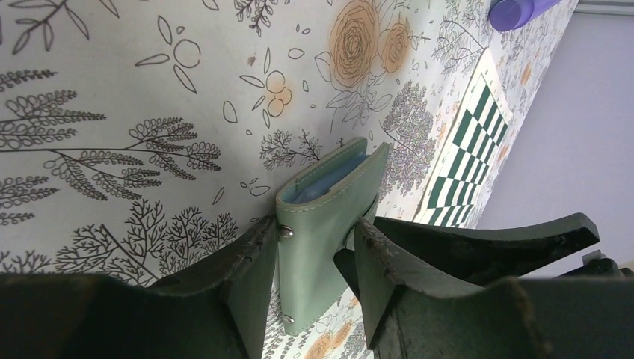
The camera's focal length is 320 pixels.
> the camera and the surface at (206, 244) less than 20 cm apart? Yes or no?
Yes.
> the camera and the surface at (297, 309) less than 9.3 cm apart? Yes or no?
No.
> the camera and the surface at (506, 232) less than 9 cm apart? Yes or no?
No.
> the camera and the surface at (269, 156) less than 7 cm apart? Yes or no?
No.
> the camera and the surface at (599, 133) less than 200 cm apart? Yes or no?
Yes.
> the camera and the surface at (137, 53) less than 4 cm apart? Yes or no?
No.
